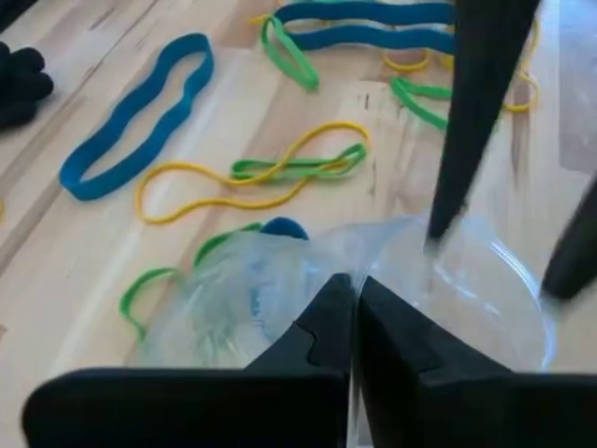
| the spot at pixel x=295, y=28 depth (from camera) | 32.3cm |
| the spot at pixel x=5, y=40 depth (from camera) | 38.9cm |
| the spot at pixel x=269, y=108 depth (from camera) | 27.9cm |
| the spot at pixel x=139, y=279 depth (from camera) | 21.7cm |
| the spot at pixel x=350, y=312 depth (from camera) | 8.1cm |
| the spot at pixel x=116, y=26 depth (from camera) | 37.3cm |
